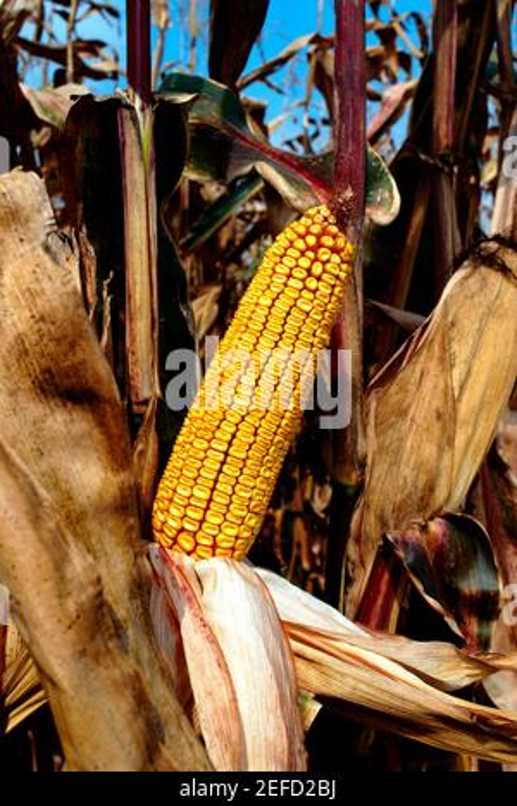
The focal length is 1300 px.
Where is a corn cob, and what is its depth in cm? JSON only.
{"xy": [236, 424], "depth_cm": 66.7}
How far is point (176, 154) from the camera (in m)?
0.804
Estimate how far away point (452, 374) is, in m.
0.790
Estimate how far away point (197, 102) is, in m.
0.817
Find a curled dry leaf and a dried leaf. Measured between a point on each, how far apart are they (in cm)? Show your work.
Curled dry leaf: at (233, 662), depth ≈ 61.9 cm
Dried leaf: at (204, 662), depth ≈ 61.8 cm
Offset across the image ≈ 1.4 cm
Depth offset = 61.9 - 61.8 = 0.1 cm
Distance = sqrt(offset across the image^2 + depth offset^2) = sqrt(1.4^2 + 0.1^2) = 1.4 cm
